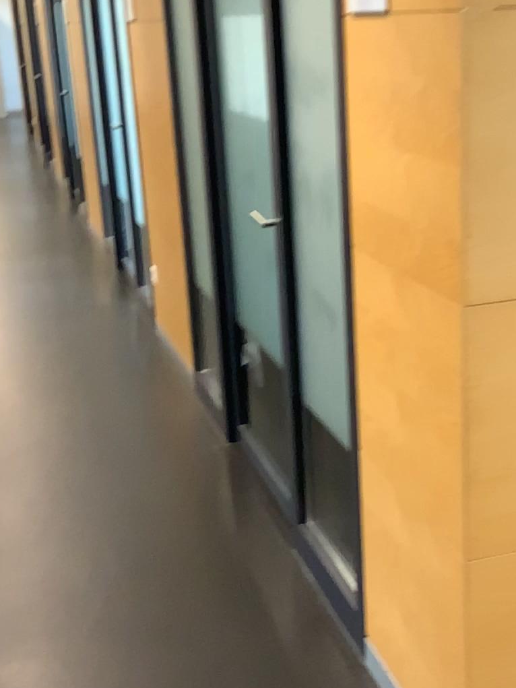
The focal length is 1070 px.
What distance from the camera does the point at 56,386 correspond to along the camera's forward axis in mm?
4778

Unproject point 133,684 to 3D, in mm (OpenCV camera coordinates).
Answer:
(-302, 830, 2669)

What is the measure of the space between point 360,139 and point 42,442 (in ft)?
7.56

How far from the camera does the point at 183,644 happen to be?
283cm

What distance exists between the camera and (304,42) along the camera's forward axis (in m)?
2.78

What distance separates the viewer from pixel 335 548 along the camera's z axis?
312 centimetres

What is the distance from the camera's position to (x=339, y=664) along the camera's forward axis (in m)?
2.68

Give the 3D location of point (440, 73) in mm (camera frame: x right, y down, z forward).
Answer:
(317, -470, 1834)

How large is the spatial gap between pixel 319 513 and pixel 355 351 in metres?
0.87

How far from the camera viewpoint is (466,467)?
201cm

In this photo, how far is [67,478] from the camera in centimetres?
388

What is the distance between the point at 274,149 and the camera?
3130mm

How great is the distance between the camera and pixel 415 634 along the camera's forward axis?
235 centimetres

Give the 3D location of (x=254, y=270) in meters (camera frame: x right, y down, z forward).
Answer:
(-0.01, -0.25, 3.70)
